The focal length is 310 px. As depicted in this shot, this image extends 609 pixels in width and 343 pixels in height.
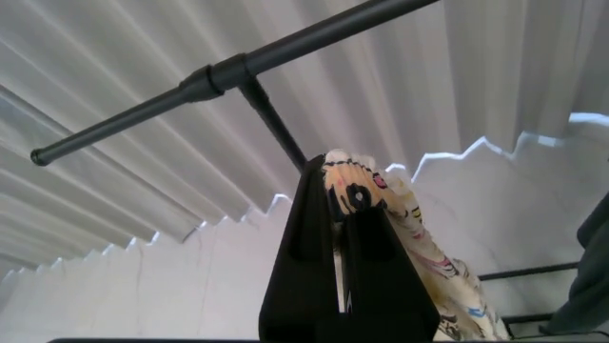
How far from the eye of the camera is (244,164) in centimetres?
146.9

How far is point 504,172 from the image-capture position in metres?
1.285

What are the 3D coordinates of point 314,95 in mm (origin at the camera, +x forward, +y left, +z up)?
(1173, -44, 293)

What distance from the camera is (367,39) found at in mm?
981

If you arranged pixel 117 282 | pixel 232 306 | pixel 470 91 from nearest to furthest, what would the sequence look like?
pixel 470 91, pixel 232 306, pixel 117 282

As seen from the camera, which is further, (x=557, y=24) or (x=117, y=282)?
(x=117, y=282)

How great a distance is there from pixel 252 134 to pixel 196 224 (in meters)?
0.793

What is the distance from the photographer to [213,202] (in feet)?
5.186

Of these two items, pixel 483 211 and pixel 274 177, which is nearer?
pixel 483 211

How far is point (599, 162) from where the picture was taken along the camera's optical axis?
45.56 inches

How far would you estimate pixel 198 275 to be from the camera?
5.401ft

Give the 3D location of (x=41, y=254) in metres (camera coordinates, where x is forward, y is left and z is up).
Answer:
(2.108, 1.805, -0.562)

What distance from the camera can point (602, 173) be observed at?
3.711ft

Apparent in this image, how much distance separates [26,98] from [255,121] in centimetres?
81.5

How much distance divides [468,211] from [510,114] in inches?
16.06

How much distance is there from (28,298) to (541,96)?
3.177m

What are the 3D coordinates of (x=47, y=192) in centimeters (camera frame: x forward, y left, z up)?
(152.1, 127.5, -9.8)

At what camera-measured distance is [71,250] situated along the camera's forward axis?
6.732 feet

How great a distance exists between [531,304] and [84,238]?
2.314m

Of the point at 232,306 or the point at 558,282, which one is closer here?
the point at 558,282

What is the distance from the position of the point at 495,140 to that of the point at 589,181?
1.143 feet

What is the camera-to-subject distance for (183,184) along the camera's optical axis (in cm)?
150.4

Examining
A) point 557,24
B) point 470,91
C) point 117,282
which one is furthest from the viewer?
point 117,282
